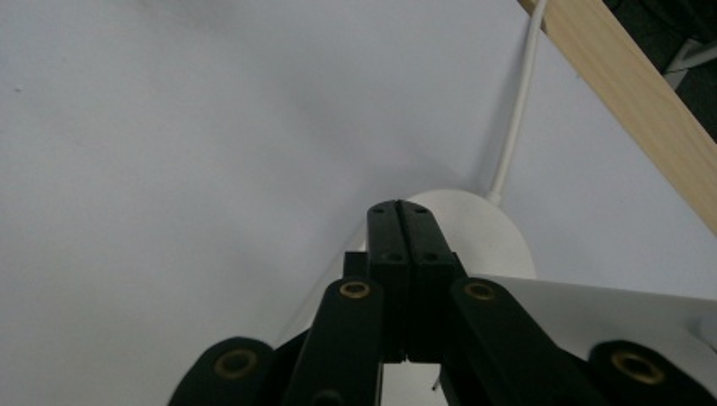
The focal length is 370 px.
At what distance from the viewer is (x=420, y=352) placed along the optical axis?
78 mm

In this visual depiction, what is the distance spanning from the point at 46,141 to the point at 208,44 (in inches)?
3.35

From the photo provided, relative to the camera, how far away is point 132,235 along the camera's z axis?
0.17 m

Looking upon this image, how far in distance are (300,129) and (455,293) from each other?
0.14 metres

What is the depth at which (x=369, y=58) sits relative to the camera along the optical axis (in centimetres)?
21.1

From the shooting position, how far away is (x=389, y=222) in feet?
0.31

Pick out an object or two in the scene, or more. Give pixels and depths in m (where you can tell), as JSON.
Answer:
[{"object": "power strip", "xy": [494, 230], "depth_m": 0.194}, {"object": "cable", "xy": [518, 110]}]

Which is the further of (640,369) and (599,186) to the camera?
(599,186)

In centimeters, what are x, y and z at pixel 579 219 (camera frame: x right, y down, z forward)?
(14.6, 1.1, 24.1)

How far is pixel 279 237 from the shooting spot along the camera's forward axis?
18.4 centimetres

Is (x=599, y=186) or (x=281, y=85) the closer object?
(x=281, y=85)

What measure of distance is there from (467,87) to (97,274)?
0.22 meters

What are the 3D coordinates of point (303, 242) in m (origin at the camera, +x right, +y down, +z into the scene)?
(-0.028, 0.020, 0.187)

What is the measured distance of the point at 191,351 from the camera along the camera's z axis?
0.548 feet

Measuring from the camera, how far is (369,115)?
0.677 feet

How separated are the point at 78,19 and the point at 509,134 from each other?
0.23 meters

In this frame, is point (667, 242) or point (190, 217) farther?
point (667, 242)

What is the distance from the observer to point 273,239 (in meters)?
0.18
